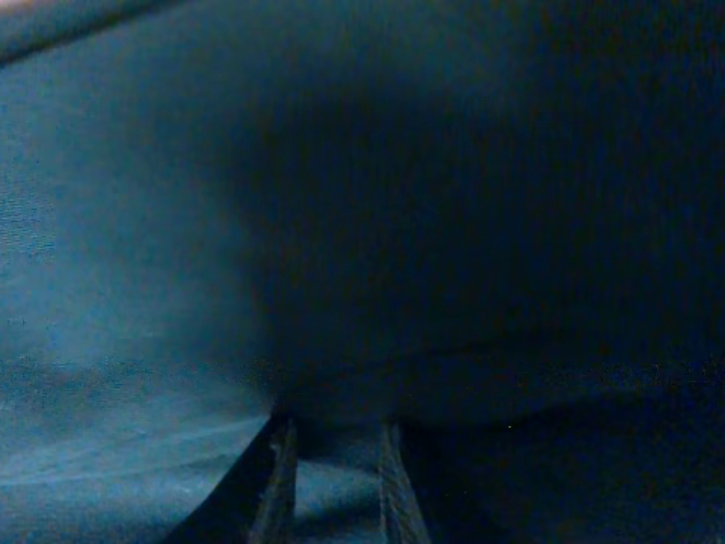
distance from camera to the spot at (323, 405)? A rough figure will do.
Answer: roughly 9 cm
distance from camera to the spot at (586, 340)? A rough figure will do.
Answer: roughly 8 cm
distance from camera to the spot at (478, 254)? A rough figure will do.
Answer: roughly 8 cm
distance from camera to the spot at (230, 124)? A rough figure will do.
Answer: roughly 8 cm
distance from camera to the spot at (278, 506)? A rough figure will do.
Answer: roughly 7 cm
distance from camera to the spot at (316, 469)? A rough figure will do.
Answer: roughly 10 cm
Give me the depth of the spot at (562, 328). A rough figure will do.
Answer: roughly 8 cm
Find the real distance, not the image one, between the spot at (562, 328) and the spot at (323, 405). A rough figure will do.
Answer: roughly 4 cm
